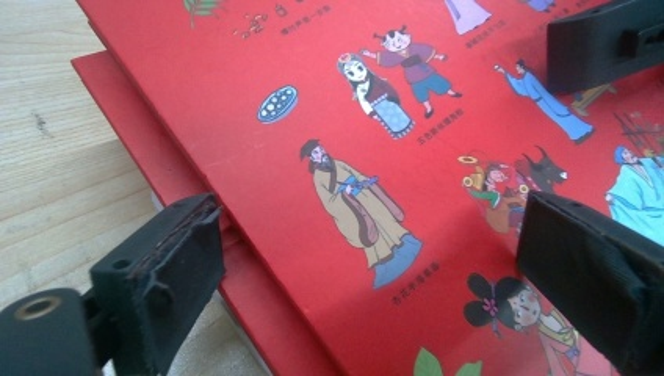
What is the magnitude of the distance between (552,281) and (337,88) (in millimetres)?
81

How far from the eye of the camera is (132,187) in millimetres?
139

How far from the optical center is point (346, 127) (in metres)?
0.106

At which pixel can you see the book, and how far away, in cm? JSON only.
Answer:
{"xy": [376, 157], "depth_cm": 10.3}

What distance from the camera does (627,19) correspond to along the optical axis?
0.107 m

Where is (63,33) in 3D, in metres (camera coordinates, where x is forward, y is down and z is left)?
(0.181, -0.083, 0.144)

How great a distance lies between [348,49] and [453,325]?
0.310 ft

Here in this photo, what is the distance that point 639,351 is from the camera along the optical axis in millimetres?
58

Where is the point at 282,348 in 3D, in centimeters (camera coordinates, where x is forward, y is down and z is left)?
(8.6, 4.1, 1.3)

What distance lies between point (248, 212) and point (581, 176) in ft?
0.355

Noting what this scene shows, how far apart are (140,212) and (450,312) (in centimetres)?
11.9

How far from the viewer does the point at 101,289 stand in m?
0.055

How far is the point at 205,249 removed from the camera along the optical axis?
7.9cm

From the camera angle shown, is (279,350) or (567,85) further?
(567,85)

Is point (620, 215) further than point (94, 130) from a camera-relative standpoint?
No

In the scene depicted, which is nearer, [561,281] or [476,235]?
[561,281]

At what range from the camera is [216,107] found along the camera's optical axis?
0.103m

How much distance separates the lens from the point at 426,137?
0.109 meters
